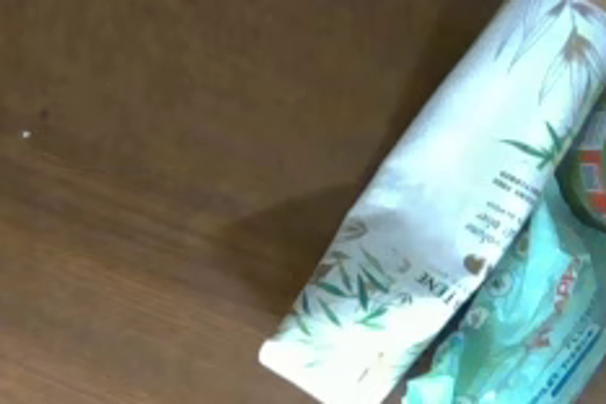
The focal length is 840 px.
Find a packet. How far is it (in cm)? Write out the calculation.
Position in the image: (565, 296)
Endpoints: (466, 305), (577, 395)
Apparent size = sqrt((577 - 466)^2 + (395 - 305)^2) = 143 px
True size ≈ 5.8 cm
Distance from the camera = focal length * true size / apparent size = 840 * 5.8 / 143 = 34.1 cm
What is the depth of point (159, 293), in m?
0.36
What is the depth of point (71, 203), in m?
0.36
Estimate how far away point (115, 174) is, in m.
0.36
